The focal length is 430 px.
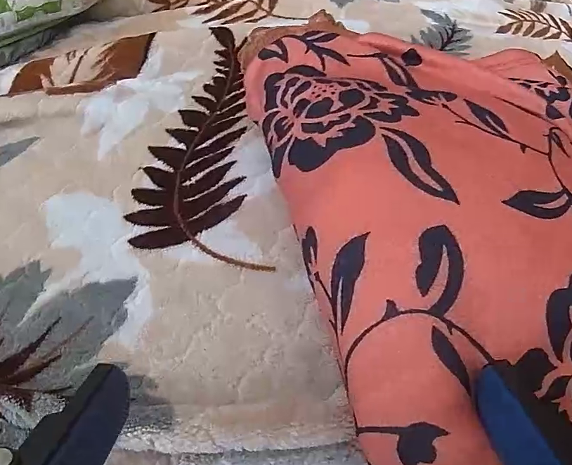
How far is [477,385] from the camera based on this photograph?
0.098 metres

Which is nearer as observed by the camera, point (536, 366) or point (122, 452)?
point (536, 366)

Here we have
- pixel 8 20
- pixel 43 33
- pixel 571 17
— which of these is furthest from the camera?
pixel 571 17

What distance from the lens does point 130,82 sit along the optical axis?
0.950 ft

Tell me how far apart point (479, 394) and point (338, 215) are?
0.074 metres

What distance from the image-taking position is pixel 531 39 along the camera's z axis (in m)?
0.381

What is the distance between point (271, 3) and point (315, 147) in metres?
0.307

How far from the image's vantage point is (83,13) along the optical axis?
395 mm

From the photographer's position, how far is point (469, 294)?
0.115 meters

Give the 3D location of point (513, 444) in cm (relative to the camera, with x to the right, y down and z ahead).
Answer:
(4.9, 4.5, 7.6)

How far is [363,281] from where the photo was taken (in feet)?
0.417

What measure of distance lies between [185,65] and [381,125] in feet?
0.674

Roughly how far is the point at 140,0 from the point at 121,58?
6.05 inches

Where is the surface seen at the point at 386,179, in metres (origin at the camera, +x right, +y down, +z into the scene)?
(0.034, -0.018, 0.142)

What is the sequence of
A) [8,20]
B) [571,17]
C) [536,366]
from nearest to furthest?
[536,366]
[8,20]
[571,17]

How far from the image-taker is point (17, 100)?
0.265 metres

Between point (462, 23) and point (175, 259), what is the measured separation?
0.393 meters

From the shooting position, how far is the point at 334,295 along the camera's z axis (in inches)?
5.25

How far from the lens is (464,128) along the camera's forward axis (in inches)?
6.42

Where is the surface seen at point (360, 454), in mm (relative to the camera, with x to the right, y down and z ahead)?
(25, 74, 130)

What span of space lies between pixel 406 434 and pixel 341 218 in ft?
0.236

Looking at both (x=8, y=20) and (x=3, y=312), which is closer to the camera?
(x=3, y=312)
